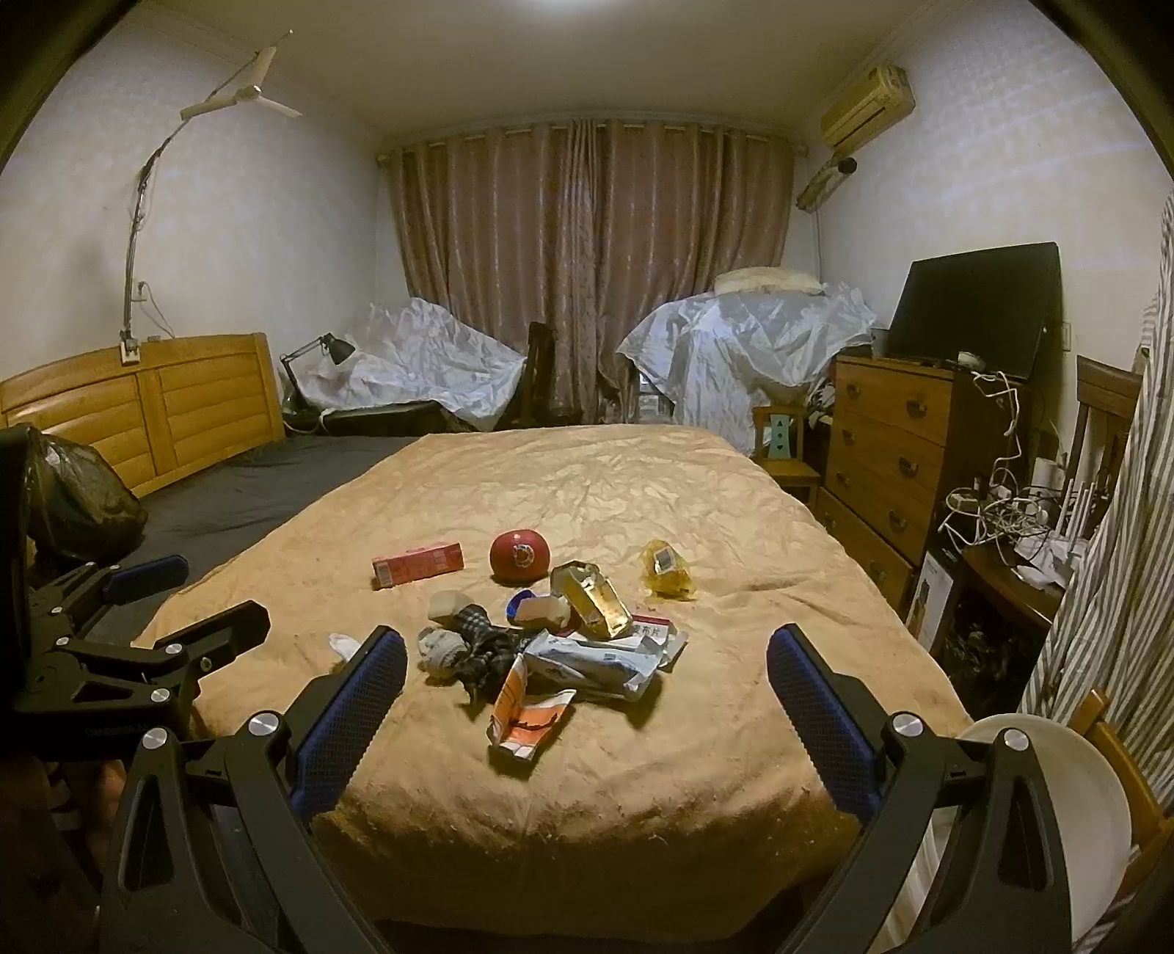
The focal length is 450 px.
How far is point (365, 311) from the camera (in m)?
2.272
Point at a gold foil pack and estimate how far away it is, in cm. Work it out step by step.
Position in the image: (591, 599)
Edges: (575, 613), (612, 587)
Apparent size = √((612 - 575)² + (613 - 587)²) = 45 px
Physical size ≈ 5.0 cm
Depth = focal length · physical size / apparent size = 450 · 5.0 / 45 = 50.0 cm
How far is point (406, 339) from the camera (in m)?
2.224
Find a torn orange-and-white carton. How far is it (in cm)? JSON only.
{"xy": [525, 716], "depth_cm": 34.6}
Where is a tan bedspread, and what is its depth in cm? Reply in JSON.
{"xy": [588, 478], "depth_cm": 105.2}
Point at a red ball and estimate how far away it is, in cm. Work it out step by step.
Position in the image: (519, 556)
Edges: (489, 557), (550, 557)
Apparent size = 550 - 489 = 61 px
Physical size ≈ 8.1 cm
Depth = focal length · physical size / apparent size = 450 · 8.1 / 61 = 59.8 cm
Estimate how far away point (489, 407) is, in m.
2.201
